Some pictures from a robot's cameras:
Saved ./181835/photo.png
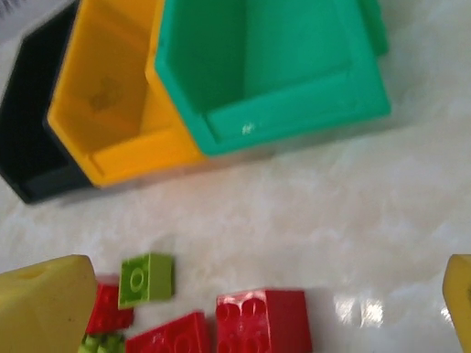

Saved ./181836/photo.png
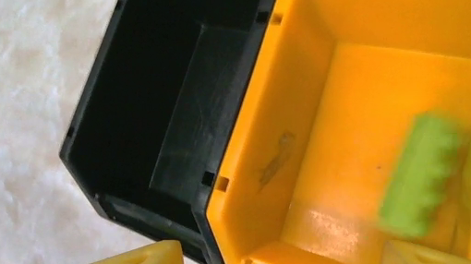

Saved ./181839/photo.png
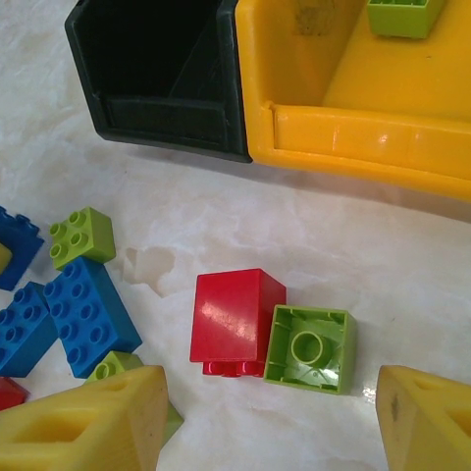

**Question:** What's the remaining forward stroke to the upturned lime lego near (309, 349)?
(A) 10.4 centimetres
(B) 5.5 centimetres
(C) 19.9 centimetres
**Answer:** (B) 5.5 centimetres

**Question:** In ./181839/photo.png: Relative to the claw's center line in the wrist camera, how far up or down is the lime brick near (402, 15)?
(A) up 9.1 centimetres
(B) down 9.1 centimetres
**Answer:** (A) up 9.1 centimetres

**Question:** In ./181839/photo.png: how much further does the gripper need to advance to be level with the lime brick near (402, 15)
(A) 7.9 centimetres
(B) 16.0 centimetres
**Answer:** (B) 16.0 centimetres

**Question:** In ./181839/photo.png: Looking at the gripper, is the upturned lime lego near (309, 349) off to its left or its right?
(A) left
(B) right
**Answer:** (B) right

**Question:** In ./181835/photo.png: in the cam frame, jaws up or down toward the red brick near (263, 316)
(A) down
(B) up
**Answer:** (A) down

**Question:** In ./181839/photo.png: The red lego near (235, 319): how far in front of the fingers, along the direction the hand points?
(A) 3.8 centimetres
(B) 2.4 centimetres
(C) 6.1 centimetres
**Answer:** (C) 6.1 centimetres

